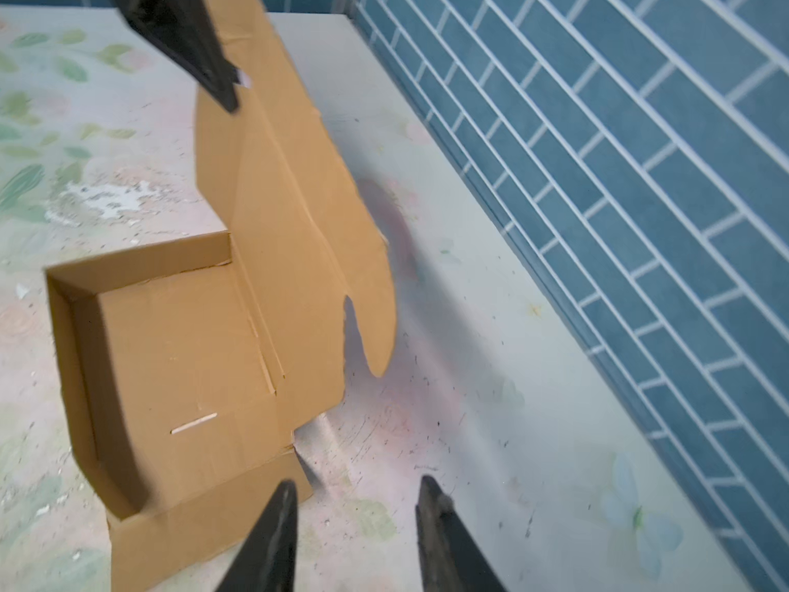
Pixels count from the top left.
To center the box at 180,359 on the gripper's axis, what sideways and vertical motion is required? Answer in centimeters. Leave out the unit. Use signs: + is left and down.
(16.2, 11.4)
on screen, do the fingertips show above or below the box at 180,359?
below
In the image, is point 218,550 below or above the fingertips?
below
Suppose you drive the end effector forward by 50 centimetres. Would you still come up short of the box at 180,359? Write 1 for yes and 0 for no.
0
